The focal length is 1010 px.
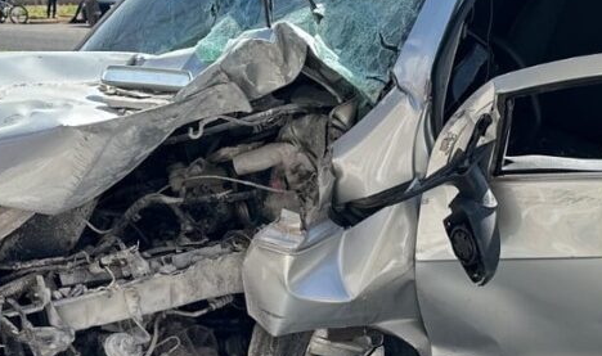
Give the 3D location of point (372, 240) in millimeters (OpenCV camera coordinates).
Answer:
(208, 185, 3033)

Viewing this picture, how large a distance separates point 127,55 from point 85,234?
0.80m

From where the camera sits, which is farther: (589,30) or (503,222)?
(589,30)

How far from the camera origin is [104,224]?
10.8 ft

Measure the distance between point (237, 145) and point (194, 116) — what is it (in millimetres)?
320

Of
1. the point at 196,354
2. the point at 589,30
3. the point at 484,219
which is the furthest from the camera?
the point at 589,30

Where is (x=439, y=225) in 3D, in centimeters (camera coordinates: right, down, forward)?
(40, 14, 300)

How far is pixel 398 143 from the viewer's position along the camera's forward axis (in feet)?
9.76

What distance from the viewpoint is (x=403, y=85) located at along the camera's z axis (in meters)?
3.02

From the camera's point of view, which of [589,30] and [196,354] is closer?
[196,354]

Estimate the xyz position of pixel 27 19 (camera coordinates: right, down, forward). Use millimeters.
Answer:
(-7877, -4552, 28259)

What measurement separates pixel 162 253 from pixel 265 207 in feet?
1.25

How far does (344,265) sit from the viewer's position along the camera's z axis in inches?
119

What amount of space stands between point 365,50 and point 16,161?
3.90ft

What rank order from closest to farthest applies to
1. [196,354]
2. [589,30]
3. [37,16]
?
[196,354], [589,30], [37,16]

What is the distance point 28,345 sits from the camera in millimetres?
2979

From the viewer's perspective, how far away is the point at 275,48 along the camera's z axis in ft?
9.99

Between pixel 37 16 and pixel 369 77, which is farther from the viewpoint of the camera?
pixel 37 16

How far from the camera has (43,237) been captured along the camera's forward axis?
3098 millimetres

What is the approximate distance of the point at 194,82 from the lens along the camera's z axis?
3.00 m

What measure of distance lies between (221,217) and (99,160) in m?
0.68

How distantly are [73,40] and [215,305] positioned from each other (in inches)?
781

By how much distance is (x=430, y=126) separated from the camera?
2.99 meters
